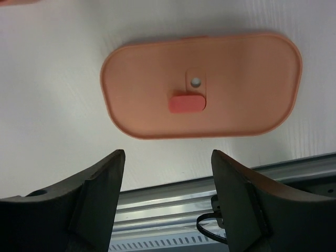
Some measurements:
To fit around the lunch box lid @ (247, 78), the fingers should spread 105 mm.
From one end to the other, the lunch box lid @ (247, 78) is roughly 191 mm.
Of the lunch box lid @ (247, 78) and the rail @ (210, 184), the shallower in depth is the lunch box lid.
